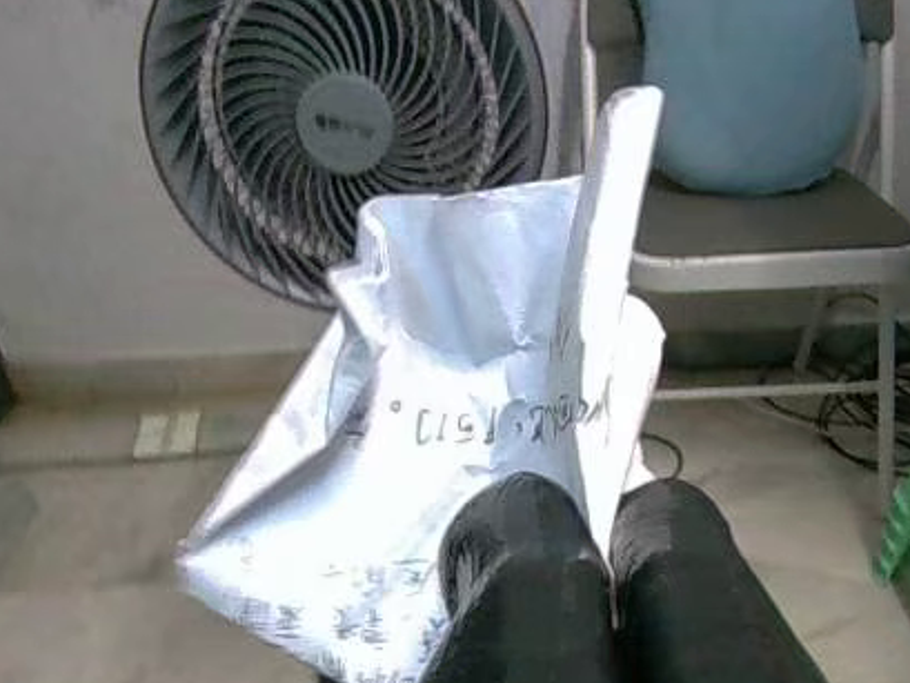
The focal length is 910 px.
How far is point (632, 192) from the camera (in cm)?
10.2
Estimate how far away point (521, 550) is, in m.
0.07
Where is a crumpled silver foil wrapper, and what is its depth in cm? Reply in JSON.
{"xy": [461, 463], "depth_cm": 12.9}
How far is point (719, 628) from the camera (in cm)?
6.7
